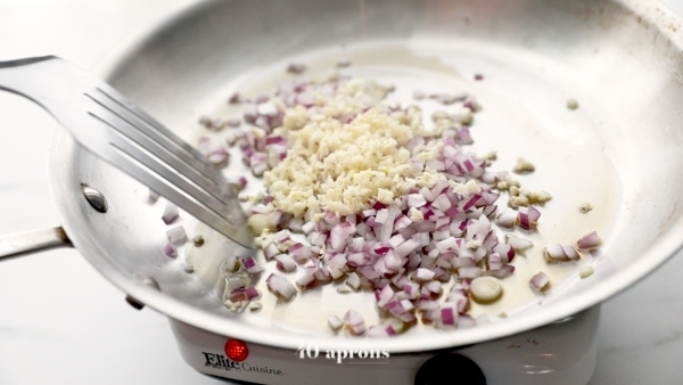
Depth to the minced garlic at (346, 155), please. (in millimeters) A rough figure will do. Just the number.
436
Along whichever side is longest, how long is the minced garlic at (346, 155) (millimeters)? A rough figure will do. Just the number.
70
